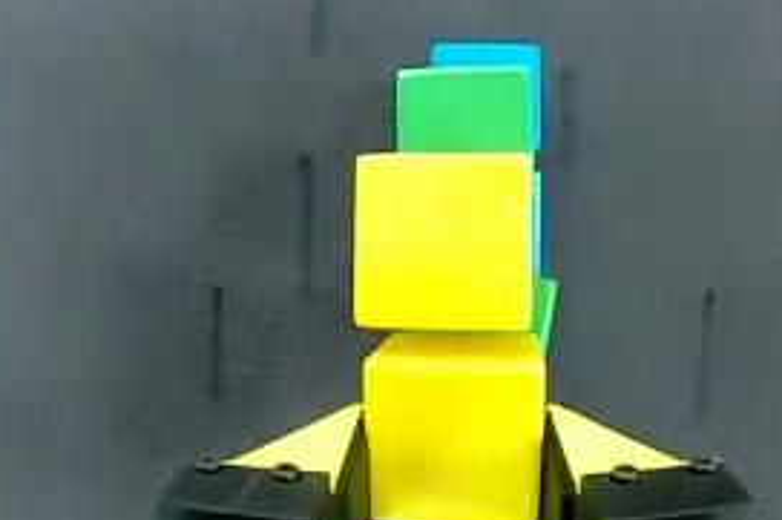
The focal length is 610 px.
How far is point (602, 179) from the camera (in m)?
0.188
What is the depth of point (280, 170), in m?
0.198
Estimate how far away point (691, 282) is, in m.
0.182
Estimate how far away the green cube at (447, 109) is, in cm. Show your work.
Actual size ≈ 3.0 cm
Edge pixels: (398, 109), (530, 109)
Size in the image = 530 − 398 = 132 px
Distance from the camera = focal length × actual size / size in the image = 610 × 3.0 / 132 = 13.9 cm
